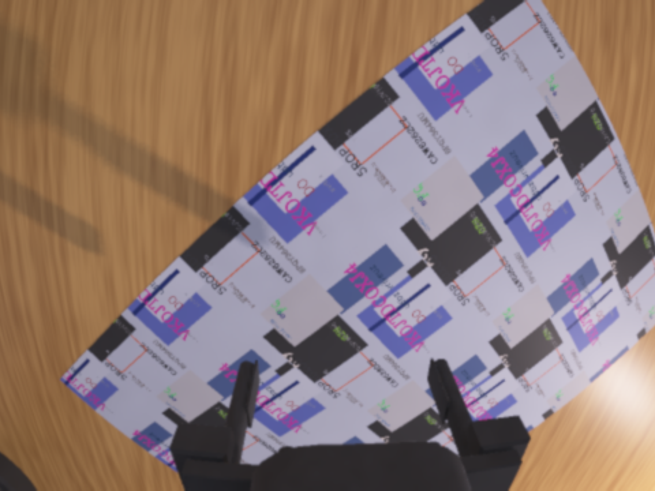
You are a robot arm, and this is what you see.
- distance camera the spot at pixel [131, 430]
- 7.7 inches
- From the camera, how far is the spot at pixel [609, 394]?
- 8.3 inches
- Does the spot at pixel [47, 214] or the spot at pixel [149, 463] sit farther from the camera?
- the spot at pixel [149, 463]
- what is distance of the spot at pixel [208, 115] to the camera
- 5.8 inches
